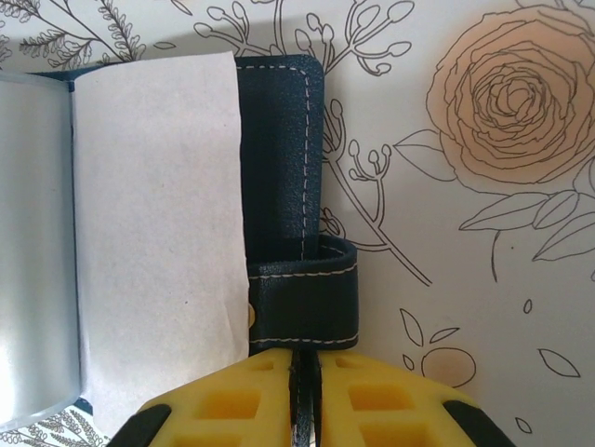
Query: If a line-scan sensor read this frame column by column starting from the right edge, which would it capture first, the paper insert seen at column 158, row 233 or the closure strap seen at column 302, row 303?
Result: the closure strap
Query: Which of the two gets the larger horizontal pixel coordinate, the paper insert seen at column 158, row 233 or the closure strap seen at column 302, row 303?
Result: the closure strap
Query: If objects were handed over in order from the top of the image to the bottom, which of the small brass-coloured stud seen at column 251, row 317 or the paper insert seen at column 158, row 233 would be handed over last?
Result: the small brass-coloured stud
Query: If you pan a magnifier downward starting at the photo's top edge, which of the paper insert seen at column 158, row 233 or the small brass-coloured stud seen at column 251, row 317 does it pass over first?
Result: the paper insert
